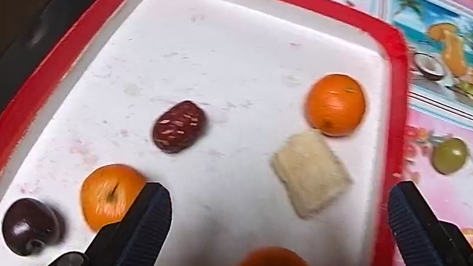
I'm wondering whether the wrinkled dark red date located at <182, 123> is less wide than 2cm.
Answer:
no
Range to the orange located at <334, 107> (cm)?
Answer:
20.5cm
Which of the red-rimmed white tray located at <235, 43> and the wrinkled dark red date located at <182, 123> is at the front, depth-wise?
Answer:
the wrinkled dark red date
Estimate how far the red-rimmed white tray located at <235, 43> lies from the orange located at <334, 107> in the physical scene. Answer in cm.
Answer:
8.9cm
